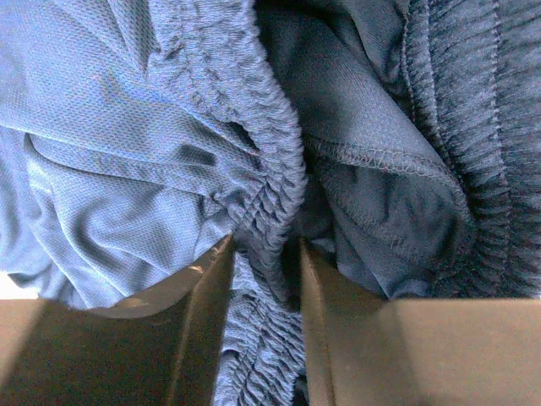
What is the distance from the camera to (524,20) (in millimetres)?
82

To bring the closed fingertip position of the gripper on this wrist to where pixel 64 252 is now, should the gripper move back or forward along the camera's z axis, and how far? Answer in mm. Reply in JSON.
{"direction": "forward", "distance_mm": 64}

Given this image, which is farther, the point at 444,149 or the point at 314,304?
the point at 444,149

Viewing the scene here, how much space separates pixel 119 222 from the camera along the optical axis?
0.172 m

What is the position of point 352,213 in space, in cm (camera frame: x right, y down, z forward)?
(3.1, 0.5, 14.0)

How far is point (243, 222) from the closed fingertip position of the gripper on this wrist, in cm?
1.4

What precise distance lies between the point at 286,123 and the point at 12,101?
0.436 ft

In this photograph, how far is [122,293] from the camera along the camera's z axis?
201 mm

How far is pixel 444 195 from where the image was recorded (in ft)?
0.406

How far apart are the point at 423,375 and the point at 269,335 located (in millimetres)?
156

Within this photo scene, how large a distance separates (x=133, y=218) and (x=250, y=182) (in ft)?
0.224

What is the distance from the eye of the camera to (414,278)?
0.142 metres

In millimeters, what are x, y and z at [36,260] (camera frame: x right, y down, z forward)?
(-199, 49, 270)

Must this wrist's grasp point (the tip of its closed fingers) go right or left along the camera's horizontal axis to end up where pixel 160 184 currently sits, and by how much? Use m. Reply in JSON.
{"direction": "left", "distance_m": 0.054}

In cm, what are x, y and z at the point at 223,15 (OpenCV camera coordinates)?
(-1.6, -5.4, 9.7)

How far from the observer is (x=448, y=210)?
12.7 centimetres

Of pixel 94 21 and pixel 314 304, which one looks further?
pixel 94 21

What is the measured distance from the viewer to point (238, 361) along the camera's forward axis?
18.7 centimetres

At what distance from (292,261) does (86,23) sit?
0.415ft

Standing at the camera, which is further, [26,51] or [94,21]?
[26,51]

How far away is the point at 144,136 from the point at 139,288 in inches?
3.90

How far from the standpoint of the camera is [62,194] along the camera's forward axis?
0.566ft

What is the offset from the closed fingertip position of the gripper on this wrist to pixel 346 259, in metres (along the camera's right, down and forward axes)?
(0.037, 0.008, 0.003)

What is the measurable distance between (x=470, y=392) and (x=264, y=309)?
152mm

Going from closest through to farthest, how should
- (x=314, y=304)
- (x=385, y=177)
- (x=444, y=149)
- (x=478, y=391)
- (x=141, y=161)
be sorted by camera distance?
1. (x=478, y=391)
2. (x=314, y=304)
3. (x=444, y=149)
4. (x=385, y=177)
5. (x=141, y=161)

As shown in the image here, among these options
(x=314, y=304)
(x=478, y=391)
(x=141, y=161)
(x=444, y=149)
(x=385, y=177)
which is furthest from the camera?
(x=141, y=161)

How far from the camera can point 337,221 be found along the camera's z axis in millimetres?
148
